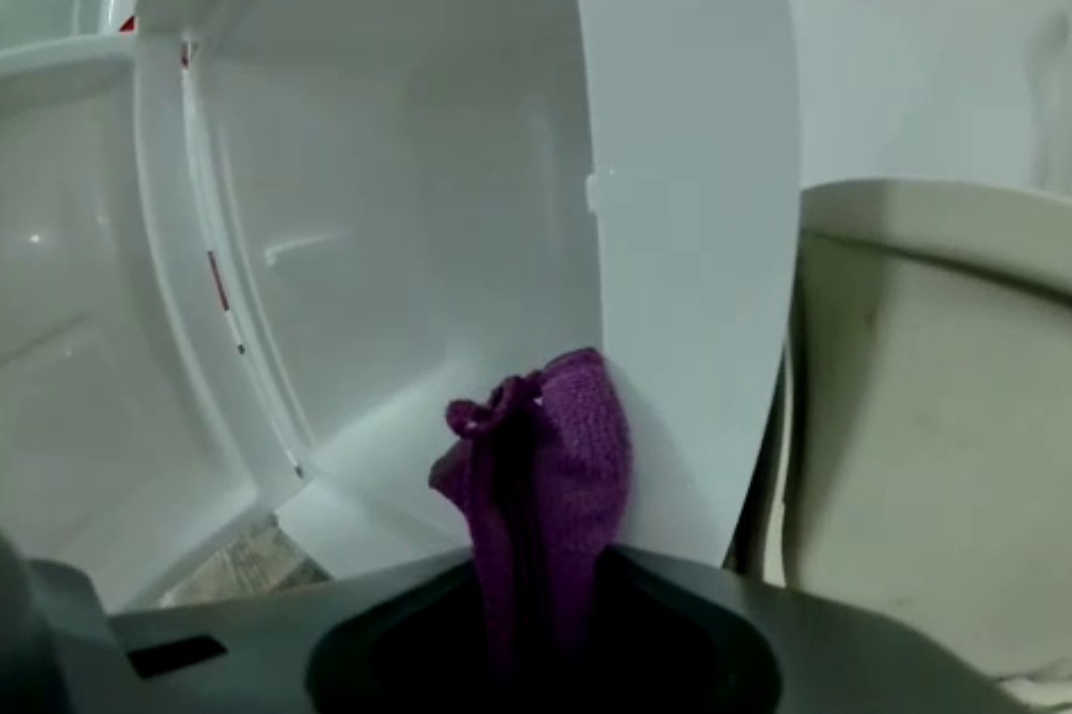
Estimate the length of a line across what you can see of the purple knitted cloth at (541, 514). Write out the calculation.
True size ≈ 4.2 cm
Opposite edges: (471, 539), (628, 485)
Size in the image = √((628 − 471)² + (539 − 485)²) = 166 px
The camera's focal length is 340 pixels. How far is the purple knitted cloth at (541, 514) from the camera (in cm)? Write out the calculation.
Depth = focal length × true size ÷ size in the image = 340 × 4.2 ÷ 166 = 8.6 cm
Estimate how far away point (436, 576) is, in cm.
7.1
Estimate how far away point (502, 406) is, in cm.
8.4
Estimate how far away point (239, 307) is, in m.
0.185
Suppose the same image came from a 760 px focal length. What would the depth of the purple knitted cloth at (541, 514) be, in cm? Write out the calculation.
Depth = focal length × true size ÷ size in the image = 760 × 4.2 ÷ 166 = 19.2 cm
